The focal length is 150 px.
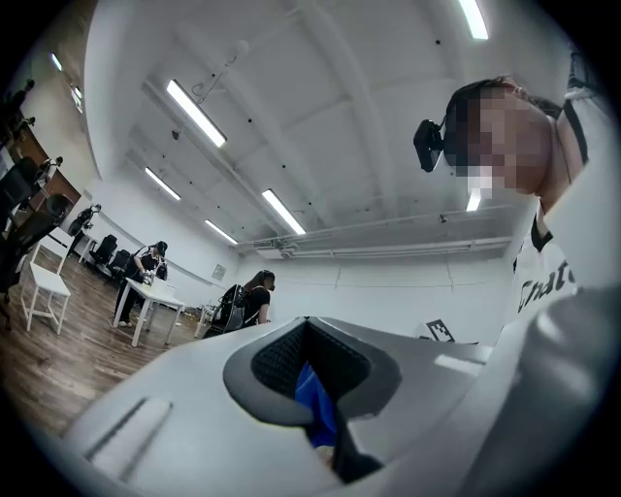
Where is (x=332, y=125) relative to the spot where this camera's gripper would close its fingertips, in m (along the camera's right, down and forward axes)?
(0.448, -2.059, 1.926)

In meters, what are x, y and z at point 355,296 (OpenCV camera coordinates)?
(1.138, 1.164, 3.104)

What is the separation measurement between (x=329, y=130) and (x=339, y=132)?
16.9 centimetres

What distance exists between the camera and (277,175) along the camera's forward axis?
3053 mm

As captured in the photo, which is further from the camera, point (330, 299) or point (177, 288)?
point (177, 288)

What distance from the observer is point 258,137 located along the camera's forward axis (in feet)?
7.732

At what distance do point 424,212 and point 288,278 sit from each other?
4.149 m

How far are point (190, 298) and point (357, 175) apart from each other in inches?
252.15

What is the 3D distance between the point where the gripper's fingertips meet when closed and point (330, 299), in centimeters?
354.8

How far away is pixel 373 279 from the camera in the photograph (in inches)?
123.56

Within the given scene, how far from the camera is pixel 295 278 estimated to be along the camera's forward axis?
429.4 cm

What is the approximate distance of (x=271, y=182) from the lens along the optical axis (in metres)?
3.228

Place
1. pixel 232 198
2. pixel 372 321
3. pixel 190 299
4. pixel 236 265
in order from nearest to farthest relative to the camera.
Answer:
pixel 372 321 < pixel 232 198 < pixel 190 299 < pixel 236 265

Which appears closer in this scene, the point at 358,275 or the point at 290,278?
the point at 358,275

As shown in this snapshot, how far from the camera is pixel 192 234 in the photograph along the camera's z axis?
458.9 centimetres

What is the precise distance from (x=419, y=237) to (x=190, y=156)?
5892 mm

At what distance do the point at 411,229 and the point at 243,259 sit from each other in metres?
6.465

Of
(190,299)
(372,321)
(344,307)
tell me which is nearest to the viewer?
(372,321)

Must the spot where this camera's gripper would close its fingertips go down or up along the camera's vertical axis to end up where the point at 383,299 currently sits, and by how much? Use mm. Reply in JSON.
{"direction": "down", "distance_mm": 1091}

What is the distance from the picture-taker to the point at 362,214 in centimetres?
351.2

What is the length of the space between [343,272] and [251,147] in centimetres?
354.7

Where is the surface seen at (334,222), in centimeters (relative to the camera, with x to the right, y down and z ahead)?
(80.3, -61.9, 397.0)

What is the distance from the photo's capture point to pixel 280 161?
108.69 inches

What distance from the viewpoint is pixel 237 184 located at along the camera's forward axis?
318.6 centimetres

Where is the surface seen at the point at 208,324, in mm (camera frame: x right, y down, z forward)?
(-3355, 2763, 4159)

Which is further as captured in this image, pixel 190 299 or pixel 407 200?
pixel 190 299

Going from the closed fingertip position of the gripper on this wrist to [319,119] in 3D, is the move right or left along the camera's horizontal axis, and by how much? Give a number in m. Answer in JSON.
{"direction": "right", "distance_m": 0.234}
